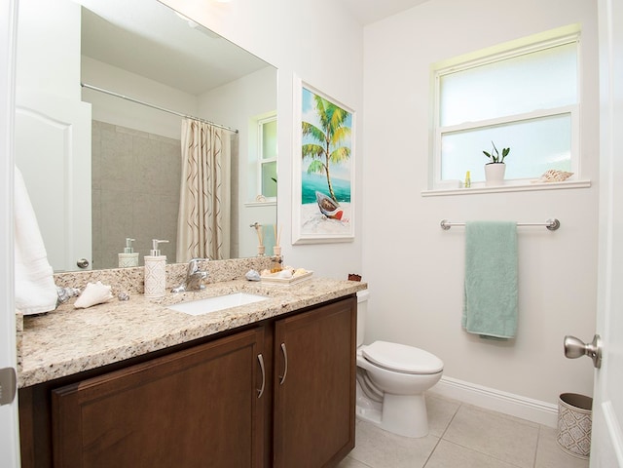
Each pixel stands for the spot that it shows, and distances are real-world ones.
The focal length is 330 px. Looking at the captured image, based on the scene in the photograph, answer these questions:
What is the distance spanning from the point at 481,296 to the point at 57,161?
7.49 ft

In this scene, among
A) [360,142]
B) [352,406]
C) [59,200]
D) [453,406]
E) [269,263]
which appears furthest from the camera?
[360,142]

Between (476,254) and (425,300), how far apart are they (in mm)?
496

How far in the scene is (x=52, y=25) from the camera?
1082 millimetres

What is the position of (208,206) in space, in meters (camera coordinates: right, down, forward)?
(-0.50, -0.13, 1.59)

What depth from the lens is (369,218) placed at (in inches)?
104

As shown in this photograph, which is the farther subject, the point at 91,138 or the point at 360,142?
the point at 360,142

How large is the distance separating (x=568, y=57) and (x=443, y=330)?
1928mm

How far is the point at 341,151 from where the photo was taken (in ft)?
7.82

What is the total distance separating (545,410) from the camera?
1974 millimetres

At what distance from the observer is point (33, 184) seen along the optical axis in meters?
1.04

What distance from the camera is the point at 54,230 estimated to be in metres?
1.09

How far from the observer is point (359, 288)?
1572 millimetres

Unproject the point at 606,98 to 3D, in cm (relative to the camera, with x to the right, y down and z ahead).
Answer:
(58, -27, 65)

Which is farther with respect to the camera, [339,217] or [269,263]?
[339,217]

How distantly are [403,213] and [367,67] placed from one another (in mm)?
1212

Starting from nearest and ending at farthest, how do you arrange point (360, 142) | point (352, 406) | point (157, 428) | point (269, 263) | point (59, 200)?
point (157, 428) → point (59, 200) → point (352, 406) → point (269, 263) → point (360, 142)

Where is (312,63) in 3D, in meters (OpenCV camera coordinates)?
(0.01, -1.10, 2.12)

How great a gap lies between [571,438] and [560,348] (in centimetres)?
47

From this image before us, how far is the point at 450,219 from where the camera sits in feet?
7.48

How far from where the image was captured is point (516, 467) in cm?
161

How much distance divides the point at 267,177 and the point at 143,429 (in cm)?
134

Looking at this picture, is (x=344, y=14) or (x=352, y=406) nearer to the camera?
(x=352, y=406)
